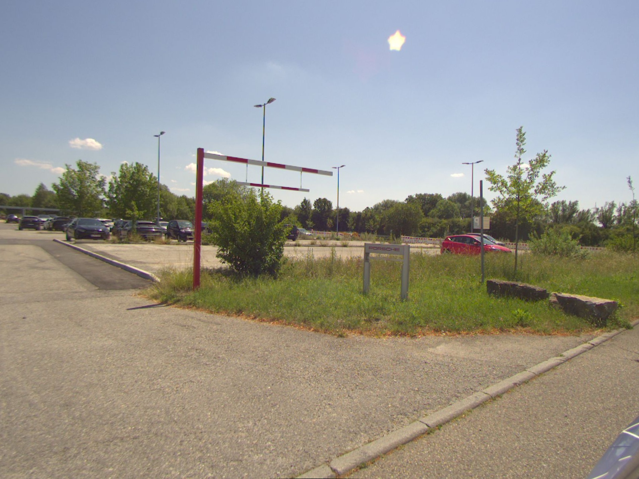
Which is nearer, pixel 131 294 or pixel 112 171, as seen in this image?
pixel 131 294

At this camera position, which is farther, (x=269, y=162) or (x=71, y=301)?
(x=269, y=162)

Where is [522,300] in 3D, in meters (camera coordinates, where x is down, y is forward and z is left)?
(1.13, 7.72, -3.92)

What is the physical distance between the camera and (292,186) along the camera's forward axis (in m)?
9.34

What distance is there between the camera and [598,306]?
6892 mm

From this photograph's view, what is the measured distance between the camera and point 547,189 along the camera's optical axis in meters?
12.3

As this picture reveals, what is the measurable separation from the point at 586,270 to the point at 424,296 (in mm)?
8197

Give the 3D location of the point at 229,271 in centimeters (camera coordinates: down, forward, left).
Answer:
(71, 899, 205)

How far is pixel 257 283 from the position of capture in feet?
27.0

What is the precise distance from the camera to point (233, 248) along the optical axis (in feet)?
29.7

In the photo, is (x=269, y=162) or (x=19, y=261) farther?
(x=19, y=261)

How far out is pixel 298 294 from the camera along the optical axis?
7.16 meters

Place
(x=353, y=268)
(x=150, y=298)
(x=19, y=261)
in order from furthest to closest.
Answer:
(x=19, y=261), (x=353, y=268), (x=150, y=298)

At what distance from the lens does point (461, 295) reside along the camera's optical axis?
24.7 ft

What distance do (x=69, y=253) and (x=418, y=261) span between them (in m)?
13.1

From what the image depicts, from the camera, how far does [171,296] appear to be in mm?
7309

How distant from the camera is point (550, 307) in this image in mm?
7475

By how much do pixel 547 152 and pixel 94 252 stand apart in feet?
56.7

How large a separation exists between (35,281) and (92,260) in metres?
4.93

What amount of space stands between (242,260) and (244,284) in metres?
1.40

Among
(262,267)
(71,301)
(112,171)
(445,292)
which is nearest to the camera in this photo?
(71,301)

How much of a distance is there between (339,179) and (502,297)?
1946 inches

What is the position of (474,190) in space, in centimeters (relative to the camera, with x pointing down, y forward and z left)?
(-569, 4782, -1862)
